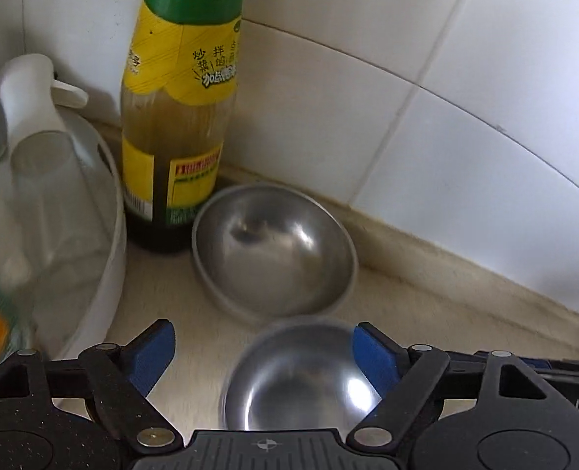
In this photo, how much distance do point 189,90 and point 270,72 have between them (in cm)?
8.6

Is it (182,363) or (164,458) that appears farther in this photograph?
(182,363)

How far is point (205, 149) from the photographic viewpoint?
8.28 inches

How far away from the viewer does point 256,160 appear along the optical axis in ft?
0.969

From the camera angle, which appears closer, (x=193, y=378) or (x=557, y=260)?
(x=193, y=378)

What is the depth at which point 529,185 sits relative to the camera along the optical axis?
25.1 centimetres

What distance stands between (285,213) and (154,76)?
0.146 metres

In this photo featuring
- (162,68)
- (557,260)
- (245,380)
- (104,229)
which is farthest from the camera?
(557,260)

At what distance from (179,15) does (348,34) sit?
0.370 feet

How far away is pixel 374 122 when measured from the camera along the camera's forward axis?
0.250m

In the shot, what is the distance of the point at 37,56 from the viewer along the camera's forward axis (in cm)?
23.0

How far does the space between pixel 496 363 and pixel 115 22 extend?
30.5cm

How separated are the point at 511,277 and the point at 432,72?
0.229 meters

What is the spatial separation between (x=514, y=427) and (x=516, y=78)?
0.230 m

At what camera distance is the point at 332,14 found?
0.201m

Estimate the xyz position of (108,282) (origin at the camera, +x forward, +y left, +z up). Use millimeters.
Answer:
(192, 104, -27)

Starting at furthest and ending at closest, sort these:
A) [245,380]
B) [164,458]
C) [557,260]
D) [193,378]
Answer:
[557,260], [193,378], [245,380], [164,458]

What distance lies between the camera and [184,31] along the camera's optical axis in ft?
0.488

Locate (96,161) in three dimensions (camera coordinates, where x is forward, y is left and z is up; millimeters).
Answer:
(237, 139, 54)

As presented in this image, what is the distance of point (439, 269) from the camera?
0.319 meters

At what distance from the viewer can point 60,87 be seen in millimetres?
241

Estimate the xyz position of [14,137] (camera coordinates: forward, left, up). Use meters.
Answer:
(0.199, 0.192, 0.071)

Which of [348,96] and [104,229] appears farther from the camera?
[348,96]
